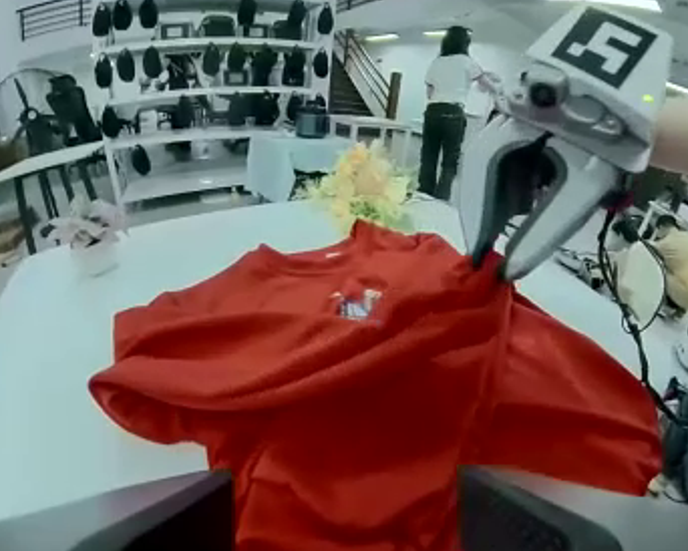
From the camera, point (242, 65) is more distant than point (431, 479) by 2.269m.
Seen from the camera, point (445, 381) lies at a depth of 0.219m.
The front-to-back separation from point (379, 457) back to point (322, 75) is 2.526m.
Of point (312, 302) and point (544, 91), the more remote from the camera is point (312, 302).
